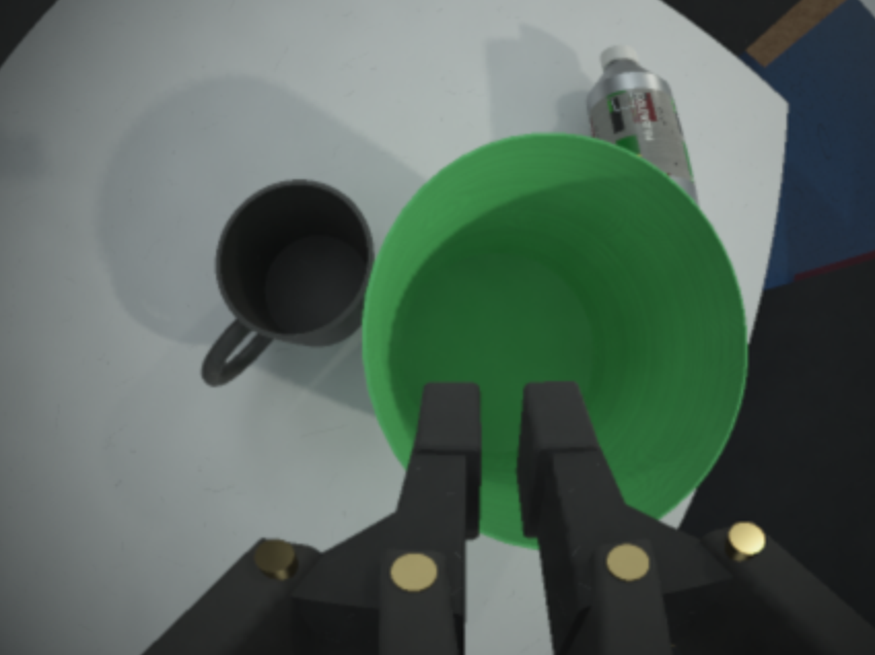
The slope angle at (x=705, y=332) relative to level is 85°.
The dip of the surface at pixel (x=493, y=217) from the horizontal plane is 82°.
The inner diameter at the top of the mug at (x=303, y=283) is 6.9cm.
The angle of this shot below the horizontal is 81°.
